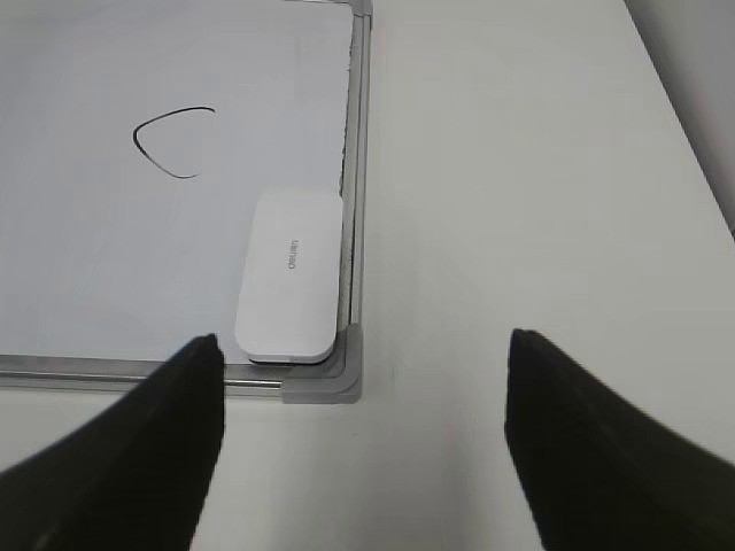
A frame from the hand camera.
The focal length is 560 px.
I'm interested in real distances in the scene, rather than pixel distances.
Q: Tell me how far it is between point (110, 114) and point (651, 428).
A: Around 49.8 centimetres
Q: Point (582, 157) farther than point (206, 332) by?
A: Around 11.4 centimetres
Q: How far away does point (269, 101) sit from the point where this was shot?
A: Around 49.8 centimetres
